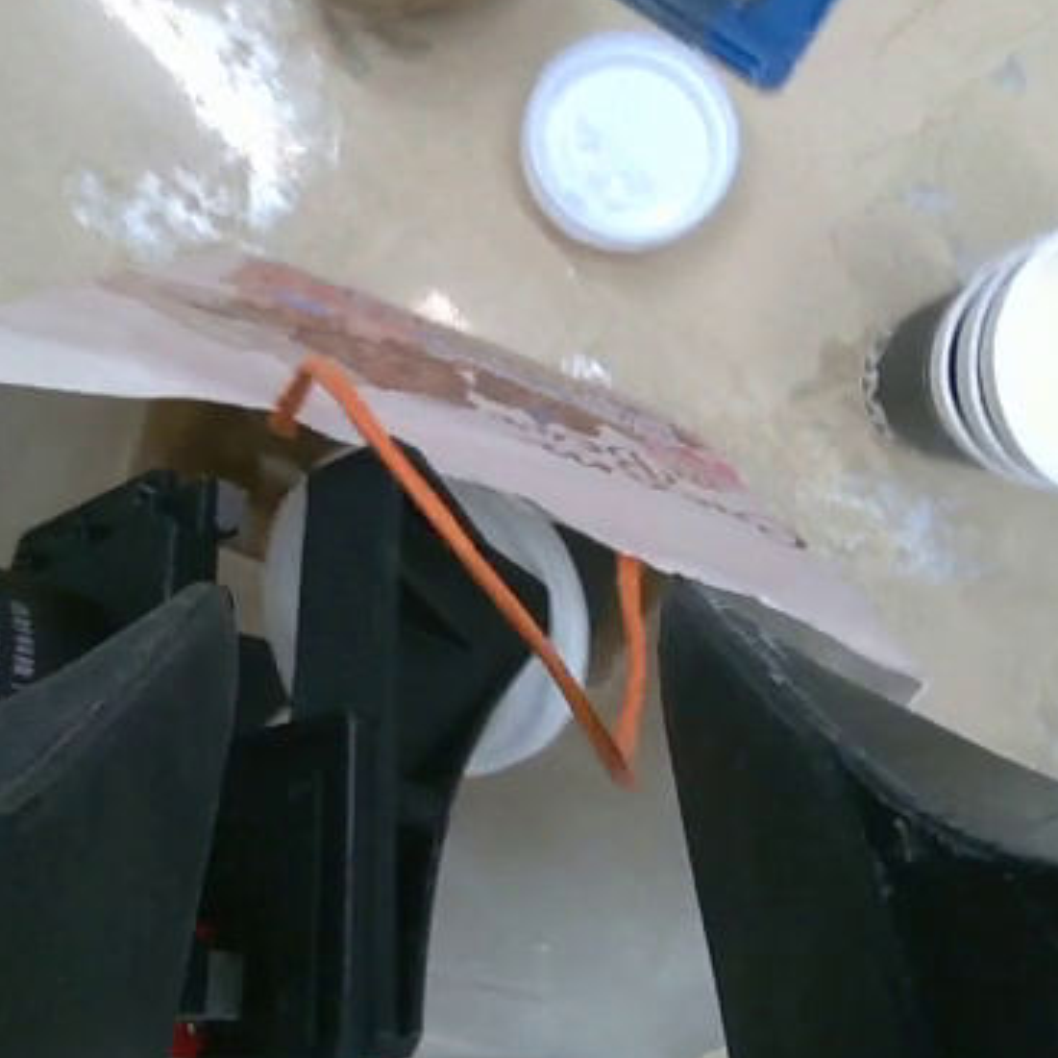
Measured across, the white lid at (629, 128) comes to 9.4 cm.
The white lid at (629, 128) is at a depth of 49.0 cm.
